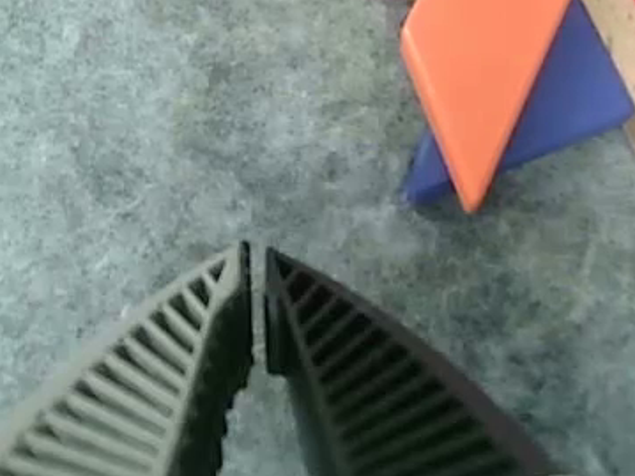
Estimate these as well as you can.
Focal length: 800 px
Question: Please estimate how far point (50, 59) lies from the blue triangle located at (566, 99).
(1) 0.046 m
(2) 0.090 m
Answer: 2

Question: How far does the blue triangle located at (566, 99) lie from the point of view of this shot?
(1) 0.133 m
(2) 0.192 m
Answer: 1

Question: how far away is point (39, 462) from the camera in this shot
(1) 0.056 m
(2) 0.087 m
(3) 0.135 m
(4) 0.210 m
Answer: 2

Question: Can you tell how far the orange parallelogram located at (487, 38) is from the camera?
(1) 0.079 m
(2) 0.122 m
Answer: 2

